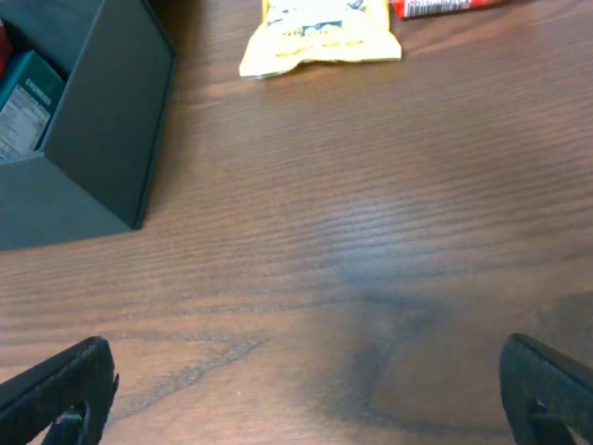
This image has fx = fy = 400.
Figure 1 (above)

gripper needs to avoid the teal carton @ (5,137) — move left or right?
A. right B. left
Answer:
A
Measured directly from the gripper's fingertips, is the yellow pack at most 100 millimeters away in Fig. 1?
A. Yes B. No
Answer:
B
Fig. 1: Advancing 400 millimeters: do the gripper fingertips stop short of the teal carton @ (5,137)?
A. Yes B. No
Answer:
B
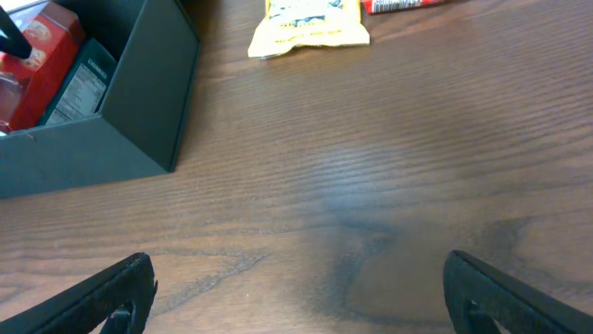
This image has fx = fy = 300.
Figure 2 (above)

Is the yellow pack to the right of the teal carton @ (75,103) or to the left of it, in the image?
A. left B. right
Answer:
B
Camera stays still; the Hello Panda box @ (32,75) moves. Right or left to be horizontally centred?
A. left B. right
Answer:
B
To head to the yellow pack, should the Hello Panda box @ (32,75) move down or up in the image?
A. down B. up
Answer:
B
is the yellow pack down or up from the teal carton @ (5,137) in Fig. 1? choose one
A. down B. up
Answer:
B
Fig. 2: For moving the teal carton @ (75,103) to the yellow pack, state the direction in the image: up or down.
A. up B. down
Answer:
A
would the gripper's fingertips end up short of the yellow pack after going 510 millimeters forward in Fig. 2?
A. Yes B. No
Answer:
B
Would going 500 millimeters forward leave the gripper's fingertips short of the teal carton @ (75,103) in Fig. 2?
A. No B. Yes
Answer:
A
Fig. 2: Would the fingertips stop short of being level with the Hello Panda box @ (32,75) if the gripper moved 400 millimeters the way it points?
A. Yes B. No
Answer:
B
